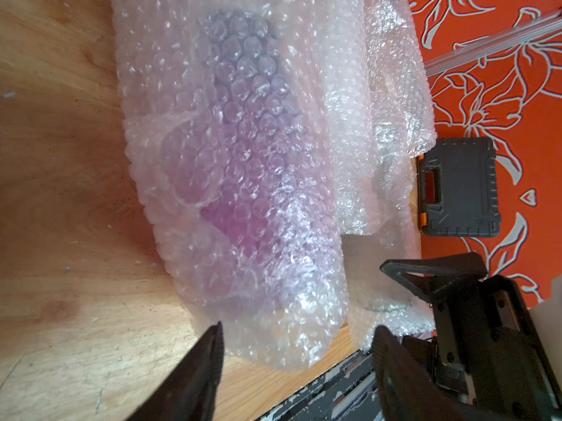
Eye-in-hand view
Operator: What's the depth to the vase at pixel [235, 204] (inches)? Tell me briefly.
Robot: Depth: 4.7 inches.
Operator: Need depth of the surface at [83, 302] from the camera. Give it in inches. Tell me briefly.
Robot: Around 5.6 inches.
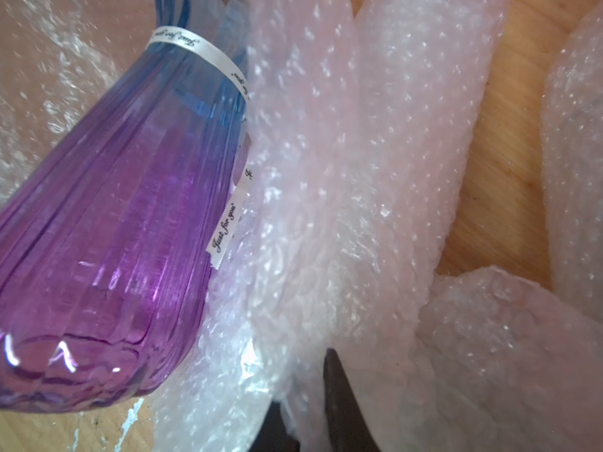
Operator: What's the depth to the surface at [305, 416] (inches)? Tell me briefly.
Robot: Depth: 2.8 inches.
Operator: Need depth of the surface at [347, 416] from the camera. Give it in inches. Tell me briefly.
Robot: Around 2.6 inches.
